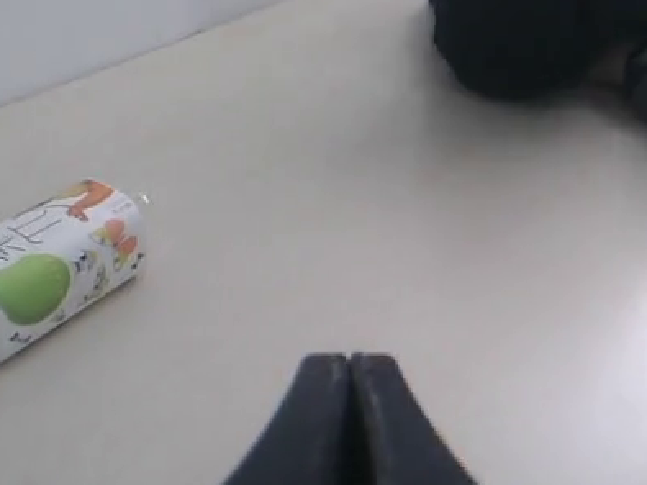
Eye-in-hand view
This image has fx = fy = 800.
Depth comparison of point 22,379 and point 40,179: the farther is point 40,179.
Depth comparison of point 176,128 and point 149,223: the farther is point 176,128.
Depth comparison of point 54,18 and point 194,17: the farther is point 194,17.
From point 22,379 to point 447,46 it is 51.8cm.
The distance separating point 40,179 and point 194,17 is roughly 30.4cm.
From point 54,18 to point 149,223 it is 25.2cm.
